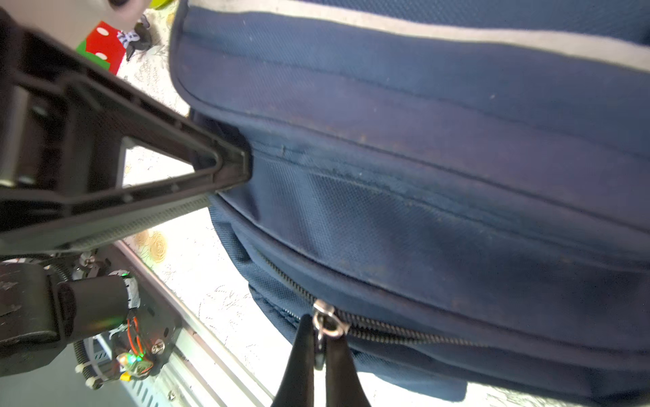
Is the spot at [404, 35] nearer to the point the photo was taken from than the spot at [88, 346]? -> Yes
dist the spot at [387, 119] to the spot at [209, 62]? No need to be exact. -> 7 centimeters
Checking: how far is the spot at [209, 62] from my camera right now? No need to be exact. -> 9 centimeters
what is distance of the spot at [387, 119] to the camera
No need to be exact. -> 7 centimeters
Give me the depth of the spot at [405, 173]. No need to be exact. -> 6 centimeters
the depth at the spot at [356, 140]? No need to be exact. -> 7 centimeters
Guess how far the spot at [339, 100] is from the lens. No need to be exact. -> 7 centimeters
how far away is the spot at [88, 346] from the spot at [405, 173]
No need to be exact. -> 42 centimeters
